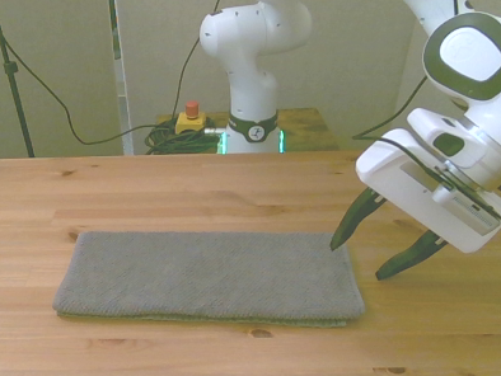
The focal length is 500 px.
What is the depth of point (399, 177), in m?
0.585
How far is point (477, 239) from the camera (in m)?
0.620
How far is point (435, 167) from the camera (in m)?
0.569
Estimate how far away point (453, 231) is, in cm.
61.7
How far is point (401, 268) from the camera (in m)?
0.658
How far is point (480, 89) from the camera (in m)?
0.541
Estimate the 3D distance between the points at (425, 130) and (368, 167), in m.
0.072
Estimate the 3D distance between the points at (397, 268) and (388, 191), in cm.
12.6
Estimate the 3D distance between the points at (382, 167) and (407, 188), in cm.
4.5
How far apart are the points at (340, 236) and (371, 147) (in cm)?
12.2
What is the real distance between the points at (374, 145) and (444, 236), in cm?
15.2
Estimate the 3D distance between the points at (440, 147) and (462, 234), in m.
0.138
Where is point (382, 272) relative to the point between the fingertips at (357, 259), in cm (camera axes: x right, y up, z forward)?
3.5, -1.8, 0.7
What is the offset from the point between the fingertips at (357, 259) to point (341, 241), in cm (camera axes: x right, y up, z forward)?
-3.0, 2.6, -2.5
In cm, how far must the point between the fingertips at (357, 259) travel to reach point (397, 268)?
5.0
